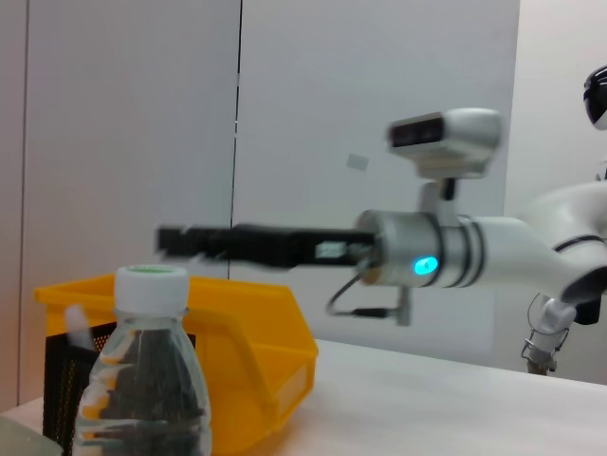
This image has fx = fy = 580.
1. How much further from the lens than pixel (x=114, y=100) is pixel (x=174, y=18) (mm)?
99 millimetres.
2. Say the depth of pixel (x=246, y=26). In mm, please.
912 millimetres.
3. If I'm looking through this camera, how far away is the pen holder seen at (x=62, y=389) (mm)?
389 millimetres.
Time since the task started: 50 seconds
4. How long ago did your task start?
50 seconds ago
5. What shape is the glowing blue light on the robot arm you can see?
A small rounded oval
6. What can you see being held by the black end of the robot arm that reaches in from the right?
Nothing that can be seen
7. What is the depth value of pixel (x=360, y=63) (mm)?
856 millimetres.
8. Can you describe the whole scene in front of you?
A clear plastic bottle with a white cap stands close by, in front of a black mesh container and a yellow-orange bin on a white table. A white robot arm with a black end reaches in from the right, with pale grey panels behind it.
